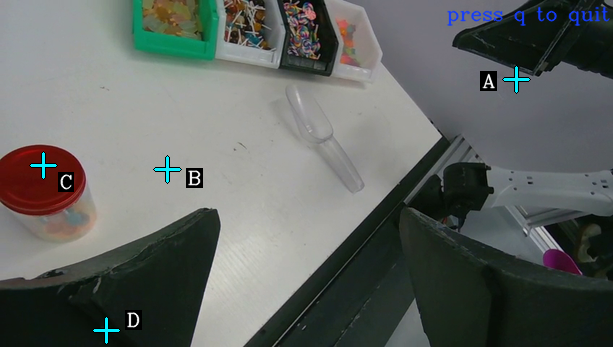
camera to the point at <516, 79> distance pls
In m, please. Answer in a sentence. The distance from the camera to the point at <516, 79> comes out to 0.717 metres.
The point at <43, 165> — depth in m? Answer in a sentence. Looking through the camera, the point at <43, 165> is about 0.277 metres away.
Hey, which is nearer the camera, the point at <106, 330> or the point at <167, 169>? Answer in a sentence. Of the point at <167, 169> and the point at <106, 330>, the one nearer the lens is the point at <106, 330>.
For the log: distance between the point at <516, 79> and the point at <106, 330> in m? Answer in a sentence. The point at <106, 330> lies at a distance from the point at <516, 79> of about 0.871 metres.
